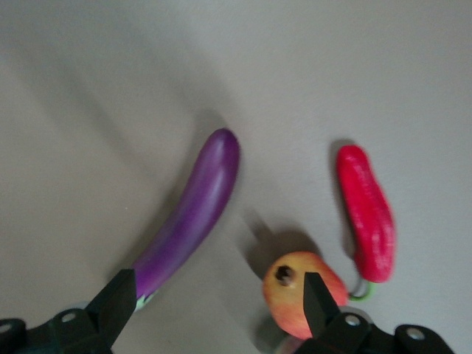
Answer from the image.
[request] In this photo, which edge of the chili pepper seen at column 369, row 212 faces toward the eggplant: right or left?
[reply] Left.
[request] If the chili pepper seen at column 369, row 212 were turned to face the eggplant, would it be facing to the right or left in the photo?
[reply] Left.
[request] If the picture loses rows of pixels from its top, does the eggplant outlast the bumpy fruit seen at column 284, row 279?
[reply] No.
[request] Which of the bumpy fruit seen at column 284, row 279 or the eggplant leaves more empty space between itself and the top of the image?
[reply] The bumpy fruit.
